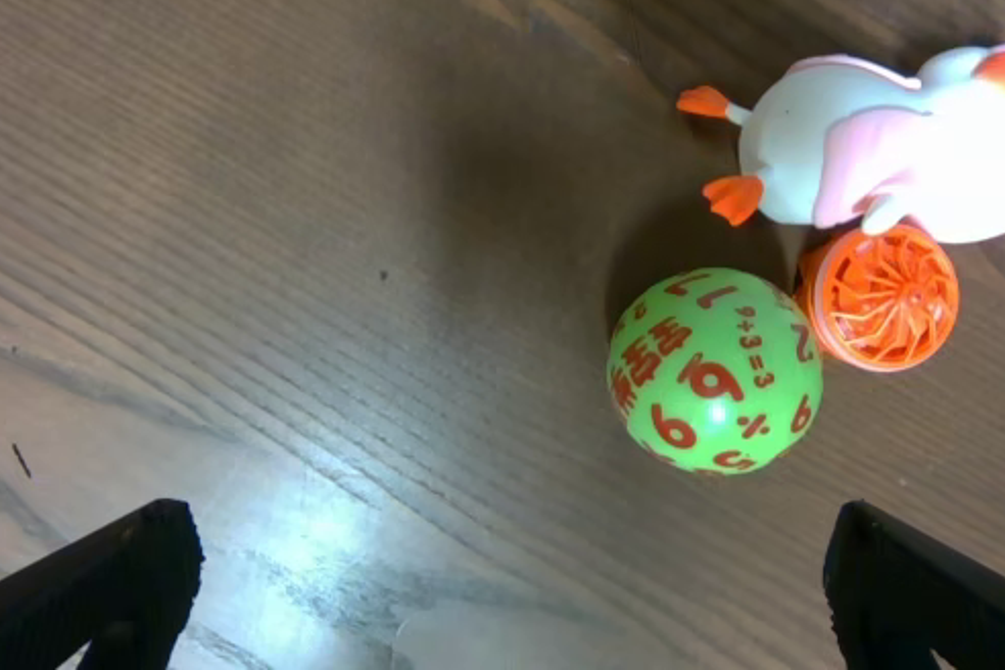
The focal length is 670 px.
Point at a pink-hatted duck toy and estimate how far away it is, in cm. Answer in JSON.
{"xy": [948, 148], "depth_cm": 20.7}
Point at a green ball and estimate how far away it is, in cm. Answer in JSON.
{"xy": [715, 362], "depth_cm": 18.6}
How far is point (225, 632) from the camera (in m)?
0.244
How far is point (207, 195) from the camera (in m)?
0.240
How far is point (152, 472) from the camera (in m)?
0.241
